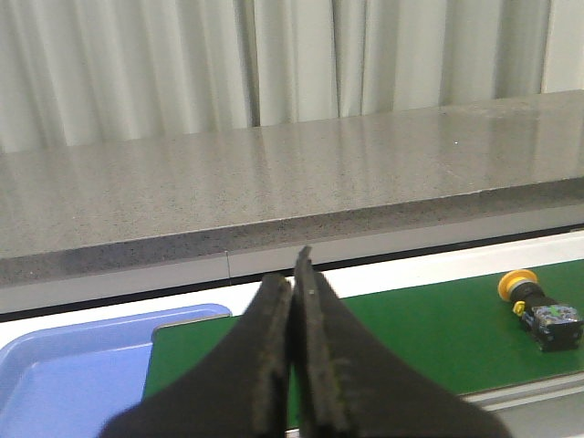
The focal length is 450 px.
the surface at (409,87) distance from lens - 1.274 m
the surface at (236,87) distance to camera - 1.170 m
dist the surface at (409,87) to the surface at (241,29) - 0.494 m
